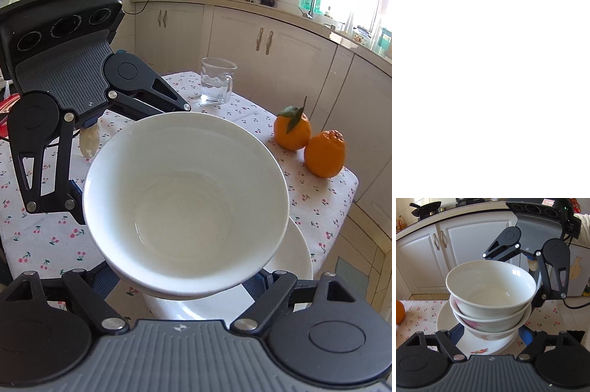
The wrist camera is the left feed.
Q: In this photo, does the point at (x=291, y=97) lie less than 2000 mm from the point the shot was taken from?
A: Yes.
Q: Can you tell how far the point at (x=47, y=46) is from the camera? No need to be exact.
A: 103 mm.
Q: What is the distance between the camera and the point at (x=200, y=176)? No need to be exact.
A: 141 mm.
Q: What distance separates the point at (x=353, y=109) from the camera? No need to be exact.
A: 799 mm.
Q: Is the point at (x=172, y=108) farther from the camera than the point at (x=286, y=64), or is it the other way around?
A: The point at (x=286, y=64).
Q: What's the spatial distance between the point at (x=200, y=176) and the point at (x=144, y=310)? No need to be exact.
A: 150 mm.
Q: From the camera, how far is the point at (x=144, y=310)? No need to be exact.
A: 200 mm.
